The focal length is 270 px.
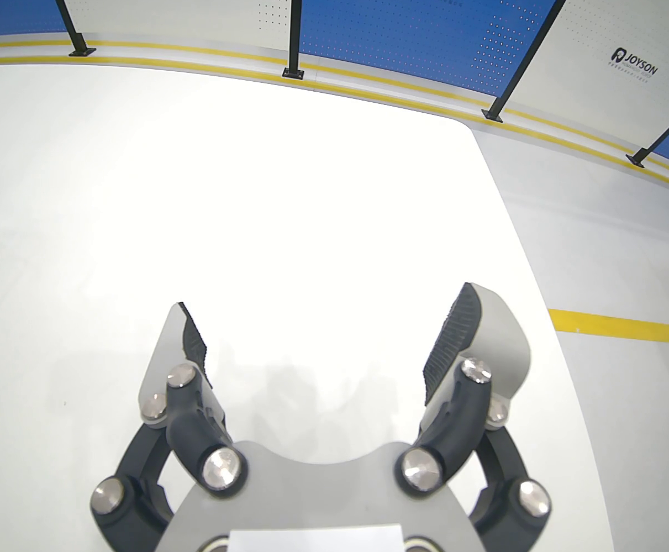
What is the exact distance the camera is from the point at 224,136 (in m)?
0.33

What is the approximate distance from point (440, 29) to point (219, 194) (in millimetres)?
1972

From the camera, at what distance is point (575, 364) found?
3.495 feet

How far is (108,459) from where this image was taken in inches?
5.76

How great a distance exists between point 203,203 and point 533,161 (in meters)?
2.27

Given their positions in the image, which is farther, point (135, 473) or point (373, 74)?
point (373, 74)

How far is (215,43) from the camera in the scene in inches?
54.87

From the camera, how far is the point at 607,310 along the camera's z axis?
122.0cm

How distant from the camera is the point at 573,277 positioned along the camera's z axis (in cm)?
129.1

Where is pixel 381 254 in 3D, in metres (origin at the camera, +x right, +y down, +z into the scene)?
(0.043, -0.019, 0.258)

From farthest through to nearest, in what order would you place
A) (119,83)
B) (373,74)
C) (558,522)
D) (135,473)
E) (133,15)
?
(373,74)
(133,15)
(119,83)
(558,522)
(135,473)

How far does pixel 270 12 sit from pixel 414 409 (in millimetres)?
1848

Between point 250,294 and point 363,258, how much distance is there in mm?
105

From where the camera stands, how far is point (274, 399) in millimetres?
177

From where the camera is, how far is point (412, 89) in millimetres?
1822

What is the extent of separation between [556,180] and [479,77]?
2.855 ft

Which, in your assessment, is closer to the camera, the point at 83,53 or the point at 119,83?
the point at 119,83

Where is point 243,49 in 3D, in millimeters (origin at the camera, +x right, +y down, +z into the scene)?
(-521, -1277, 1438)

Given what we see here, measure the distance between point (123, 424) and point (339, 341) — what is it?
0.472ft

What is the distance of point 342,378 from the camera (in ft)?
0.62

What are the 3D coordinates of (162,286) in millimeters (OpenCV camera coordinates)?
(-137, 9, 210)

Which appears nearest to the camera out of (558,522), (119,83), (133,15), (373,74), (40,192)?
(558,522)

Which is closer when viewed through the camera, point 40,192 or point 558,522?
point 558,522
